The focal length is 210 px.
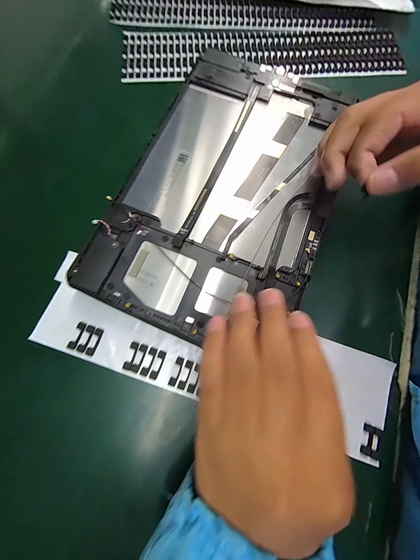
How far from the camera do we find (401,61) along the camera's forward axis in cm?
23.3

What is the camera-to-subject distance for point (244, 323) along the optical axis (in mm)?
107

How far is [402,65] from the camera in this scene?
0.232 m

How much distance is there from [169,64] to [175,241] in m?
0.213

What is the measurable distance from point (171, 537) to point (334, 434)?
0.083 m

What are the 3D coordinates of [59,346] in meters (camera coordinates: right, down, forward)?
(-0.108, 0.048, 0.151)

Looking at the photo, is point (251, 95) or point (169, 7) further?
point (169, 7)

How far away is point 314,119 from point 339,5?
0.198m

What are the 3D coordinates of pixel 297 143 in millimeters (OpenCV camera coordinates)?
(73, -114, 175)

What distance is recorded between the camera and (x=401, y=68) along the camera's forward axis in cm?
23.1

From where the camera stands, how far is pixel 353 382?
6.32 inches

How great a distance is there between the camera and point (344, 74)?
0.229m

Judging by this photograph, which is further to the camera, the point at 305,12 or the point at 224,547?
the point at 305,12

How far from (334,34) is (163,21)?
0.196 m

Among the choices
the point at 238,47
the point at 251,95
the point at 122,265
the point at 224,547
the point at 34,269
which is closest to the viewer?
the point at 224,547

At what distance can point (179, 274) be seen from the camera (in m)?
0.144

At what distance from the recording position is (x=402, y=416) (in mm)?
153

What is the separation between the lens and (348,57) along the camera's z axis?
234 millimetres

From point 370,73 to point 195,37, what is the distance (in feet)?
0.641

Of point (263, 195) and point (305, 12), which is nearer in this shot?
point (263, 195)

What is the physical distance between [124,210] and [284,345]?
0.134 m

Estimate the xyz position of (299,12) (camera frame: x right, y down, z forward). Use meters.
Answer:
(0.104, -0.312, 0.245)

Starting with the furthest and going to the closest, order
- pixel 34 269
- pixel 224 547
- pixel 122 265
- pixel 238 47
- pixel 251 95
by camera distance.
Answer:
pixel 34 269, pixel 238 47, pixel 251 95, pixel 122 265, pixel 224 547
